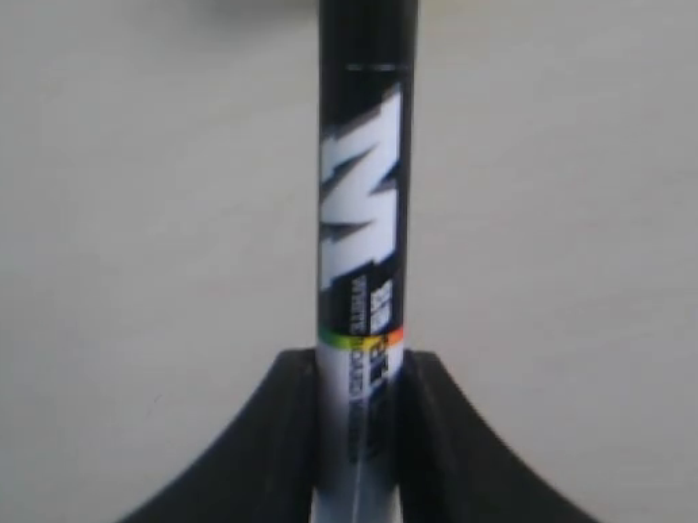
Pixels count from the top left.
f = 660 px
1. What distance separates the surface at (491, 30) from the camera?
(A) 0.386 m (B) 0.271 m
B
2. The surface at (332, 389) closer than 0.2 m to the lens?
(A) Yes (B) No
A
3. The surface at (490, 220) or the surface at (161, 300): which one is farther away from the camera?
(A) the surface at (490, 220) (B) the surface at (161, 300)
B
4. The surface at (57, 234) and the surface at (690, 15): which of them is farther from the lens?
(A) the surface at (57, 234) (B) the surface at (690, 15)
A
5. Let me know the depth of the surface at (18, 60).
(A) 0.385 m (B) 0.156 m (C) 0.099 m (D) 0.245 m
A
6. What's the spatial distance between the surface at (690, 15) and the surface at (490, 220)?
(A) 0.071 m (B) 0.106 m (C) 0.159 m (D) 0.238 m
B
